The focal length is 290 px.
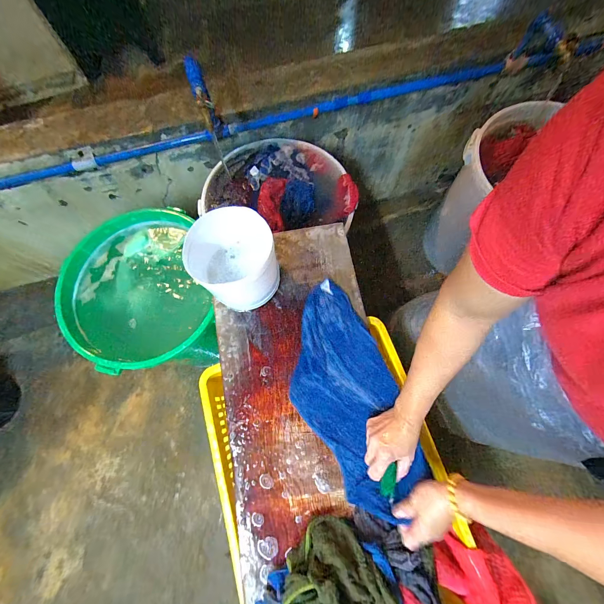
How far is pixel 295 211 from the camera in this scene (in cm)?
81.0

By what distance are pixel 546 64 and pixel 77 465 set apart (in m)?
2.202

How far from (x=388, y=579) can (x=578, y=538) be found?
259 millimetres

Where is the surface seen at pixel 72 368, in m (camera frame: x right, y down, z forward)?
(-1.017, 0.294, 1.282)

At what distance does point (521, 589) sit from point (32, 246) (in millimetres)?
1693

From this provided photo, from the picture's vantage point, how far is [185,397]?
3.860 ft

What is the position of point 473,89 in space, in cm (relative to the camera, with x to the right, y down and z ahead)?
(57.4, -70.9, 96.5)

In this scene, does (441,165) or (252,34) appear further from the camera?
(441,165)

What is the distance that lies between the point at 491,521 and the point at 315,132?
1.030 meters

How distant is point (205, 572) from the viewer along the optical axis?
981 millimetres

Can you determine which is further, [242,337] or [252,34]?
[252,34]

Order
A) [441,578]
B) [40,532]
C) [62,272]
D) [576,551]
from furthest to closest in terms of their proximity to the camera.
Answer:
[40,532], [62,272], [441,578], [576,551]

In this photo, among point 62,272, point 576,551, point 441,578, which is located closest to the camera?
point 576,551

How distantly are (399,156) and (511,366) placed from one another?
0.976 meters

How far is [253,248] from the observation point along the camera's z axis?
1.732ft

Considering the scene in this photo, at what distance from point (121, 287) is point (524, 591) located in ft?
3.678

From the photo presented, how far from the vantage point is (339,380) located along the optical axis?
1.932ft

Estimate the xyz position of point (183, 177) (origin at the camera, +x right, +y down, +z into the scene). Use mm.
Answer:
(-399, -420, 976)

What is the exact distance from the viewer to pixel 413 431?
0.488 meters

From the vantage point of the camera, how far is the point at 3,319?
50.53 inches

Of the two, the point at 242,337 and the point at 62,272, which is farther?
the point at 62,272

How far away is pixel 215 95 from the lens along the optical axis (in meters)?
0.799

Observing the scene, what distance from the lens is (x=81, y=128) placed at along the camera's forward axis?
0.791 m
